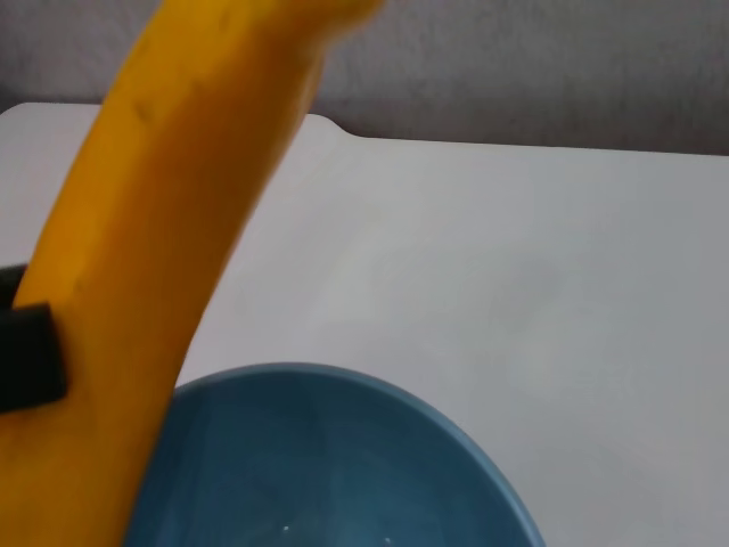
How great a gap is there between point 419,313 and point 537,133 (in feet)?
0.63

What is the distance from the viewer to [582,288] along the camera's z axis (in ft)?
1.26

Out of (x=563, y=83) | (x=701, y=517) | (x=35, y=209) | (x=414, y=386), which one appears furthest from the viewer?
(x=35, y=209)

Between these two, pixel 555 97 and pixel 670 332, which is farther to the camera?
pixel 555 97

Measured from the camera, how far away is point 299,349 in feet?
1.34

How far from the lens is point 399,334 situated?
396 millimetres

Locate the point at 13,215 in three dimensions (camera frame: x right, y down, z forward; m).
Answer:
(-0.299, -0.049, 0.580)

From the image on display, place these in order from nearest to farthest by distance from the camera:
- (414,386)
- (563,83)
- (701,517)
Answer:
1. (701,517)
2. (414,386)
3. (563,83)

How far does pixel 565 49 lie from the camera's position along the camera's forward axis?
0.44m

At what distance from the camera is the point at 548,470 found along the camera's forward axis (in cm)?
32.4

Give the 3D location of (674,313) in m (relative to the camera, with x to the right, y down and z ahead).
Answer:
(0.157, 0.020, 0.361)

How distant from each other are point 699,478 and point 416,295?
0.18 metres

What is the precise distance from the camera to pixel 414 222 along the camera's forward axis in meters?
0.45

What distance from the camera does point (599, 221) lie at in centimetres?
41.4

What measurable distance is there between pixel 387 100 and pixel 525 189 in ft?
0.48

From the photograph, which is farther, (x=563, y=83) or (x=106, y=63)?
(x=106, y=63)

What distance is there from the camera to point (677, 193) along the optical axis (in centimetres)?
41.3

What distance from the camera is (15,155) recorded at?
654 mm

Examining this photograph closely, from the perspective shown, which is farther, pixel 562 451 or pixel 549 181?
pixel 549 181

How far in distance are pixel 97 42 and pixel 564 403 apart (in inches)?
20.07

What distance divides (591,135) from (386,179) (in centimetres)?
14.9

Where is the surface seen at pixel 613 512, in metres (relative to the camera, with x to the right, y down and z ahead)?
(0.106, 0.104, 0.305)

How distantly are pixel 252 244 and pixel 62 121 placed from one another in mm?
317
